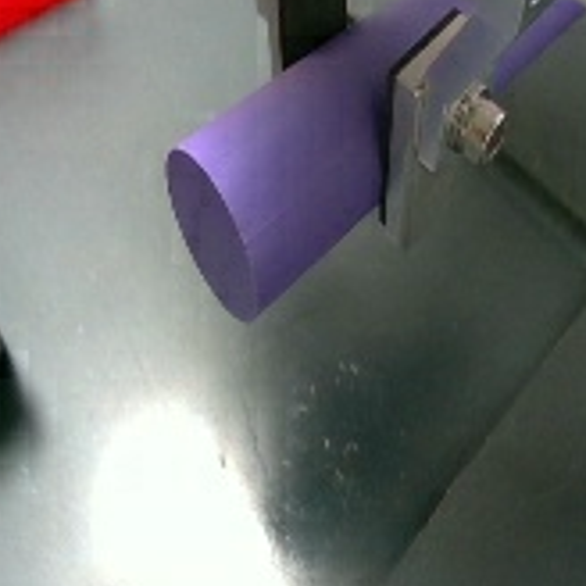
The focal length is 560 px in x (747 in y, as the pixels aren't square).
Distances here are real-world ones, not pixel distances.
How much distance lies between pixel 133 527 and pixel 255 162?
0.116m

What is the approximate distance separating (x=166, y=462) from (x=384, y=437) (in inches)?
3.08

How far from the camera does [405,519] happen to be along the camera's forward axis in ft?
0.627

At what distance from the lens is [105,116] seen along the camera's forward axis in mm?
278

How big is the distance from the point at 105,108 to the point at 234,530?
0.564 ft

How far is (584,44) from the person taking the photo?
227 millimetres

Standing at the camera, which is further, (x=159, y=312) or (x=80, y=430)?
(x=159, y=312)

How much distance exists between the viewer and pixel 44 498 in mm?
198

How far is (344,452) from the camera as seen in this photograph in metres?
0.202

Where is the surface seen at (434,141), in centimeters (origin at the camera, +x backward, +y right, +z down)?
(-12.8, 3.3, -2.7)

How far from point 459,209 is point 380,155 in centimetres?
12.0

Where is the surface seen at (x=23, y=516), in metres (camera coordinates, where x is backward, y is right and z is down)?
(-0.196, -0.091, 0.056)

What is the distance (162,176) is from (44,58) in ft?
0.311

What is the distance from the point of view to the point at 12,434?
0.209m

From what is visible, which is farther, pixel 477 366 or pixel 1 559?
pixel 477 366

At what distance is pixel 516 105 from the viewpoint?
0.808ft

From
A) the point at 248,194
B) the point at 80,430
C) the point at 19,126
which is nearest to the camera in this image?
the point at 248,194

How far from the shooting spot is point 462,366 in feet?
0.704

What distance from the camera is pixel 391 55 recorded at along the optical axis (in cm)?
14.5

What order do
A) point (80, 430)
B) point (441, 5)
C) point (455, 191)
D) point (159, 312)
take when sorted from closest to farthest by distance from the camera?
point (441, 5)
point (80, 430)
point (159, 312)
point (455, 191)

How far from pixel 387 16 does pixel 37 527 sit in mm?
167

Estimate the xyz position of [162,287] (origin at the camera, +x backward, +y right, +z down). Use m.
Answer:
(-0.234, -0.053, -0.002)

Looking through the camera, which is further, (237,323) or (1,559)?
(237,323)
